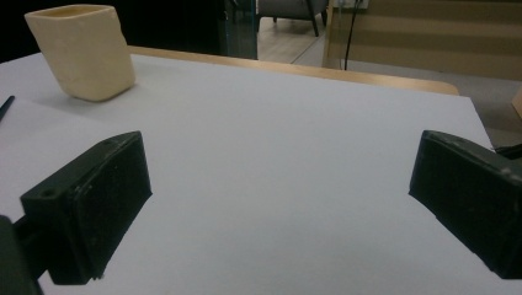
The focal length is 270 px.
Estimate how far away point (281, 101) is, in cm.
36.4
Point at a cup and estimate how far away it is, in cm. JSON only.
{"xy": [75, 30], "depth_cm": 31.6}
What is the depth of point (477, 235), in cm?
7.2
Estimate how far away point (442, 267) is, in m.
0.169
